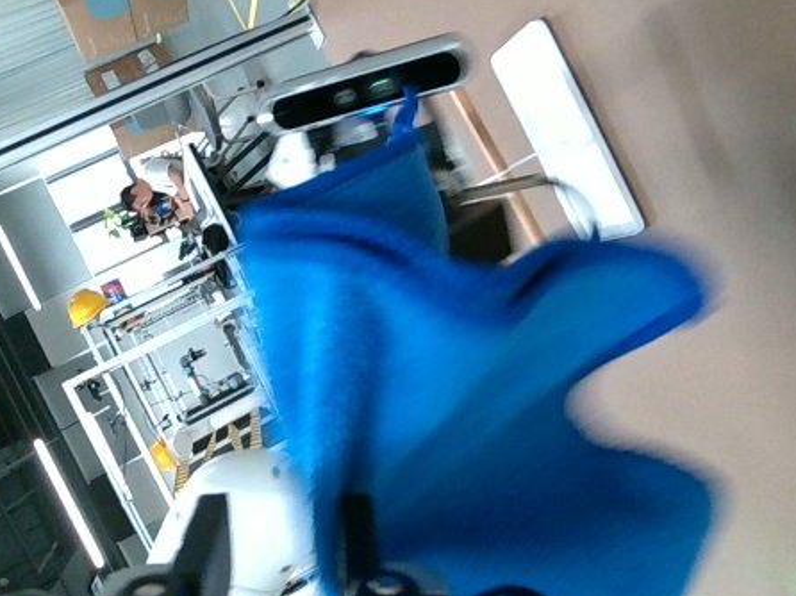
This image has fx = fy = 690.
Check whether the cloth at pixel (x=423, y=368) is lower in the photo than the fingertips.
Nope

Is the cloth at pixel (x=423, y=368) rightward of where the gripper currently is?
Yep

